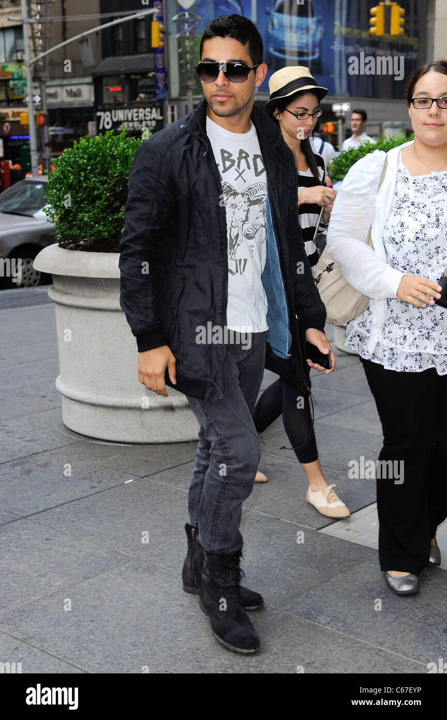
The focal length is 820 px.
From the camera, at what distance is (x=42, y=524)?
13.1 ft

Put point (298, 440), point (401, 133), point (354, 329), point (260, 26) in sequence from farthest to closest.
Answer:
point (260, 26), point (401, 133), point (298, 440), point (354, 329)

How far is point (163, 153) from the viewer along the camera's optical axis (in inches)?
109

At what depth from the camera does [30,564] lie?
3.57 metres

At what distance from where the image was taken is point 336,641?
2990 millimetres

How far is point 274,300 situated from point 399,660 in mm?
1376

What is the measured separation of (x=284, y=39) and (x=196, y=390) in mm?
39915

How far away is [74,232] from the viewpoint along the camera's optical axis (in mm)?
5027

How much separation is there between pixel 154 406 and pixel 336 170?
3.73 metres

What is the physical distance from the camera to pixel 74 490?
4.41 m

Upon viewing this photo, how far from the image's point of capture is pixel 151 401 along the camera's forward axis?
16.3ft

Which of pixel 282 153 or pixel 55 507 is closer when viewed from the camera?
pixel 282 153

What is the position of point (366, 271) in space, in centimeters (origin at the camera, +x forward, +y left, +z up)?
(319, -55, 34)

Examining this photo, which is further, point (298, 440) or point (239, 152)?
point (298, 440)

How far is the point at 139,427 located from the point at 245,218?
242 cm

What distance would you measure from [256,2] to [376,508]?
124 ft

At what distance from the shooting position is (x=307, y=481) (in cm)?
456

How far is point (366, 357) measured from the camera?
336 cm

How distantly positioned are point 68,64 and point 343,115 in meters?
13.8

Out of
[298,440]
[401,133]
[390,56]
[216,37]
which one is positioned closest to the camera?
[216,37]

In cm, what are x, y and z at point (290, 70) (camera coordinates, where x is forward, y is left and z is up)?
(412, -34, 145)

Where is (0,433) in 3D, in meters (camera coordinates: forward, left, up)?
(5.41, 1.47, -0.48)

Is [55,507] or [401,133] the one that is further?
[401,133]
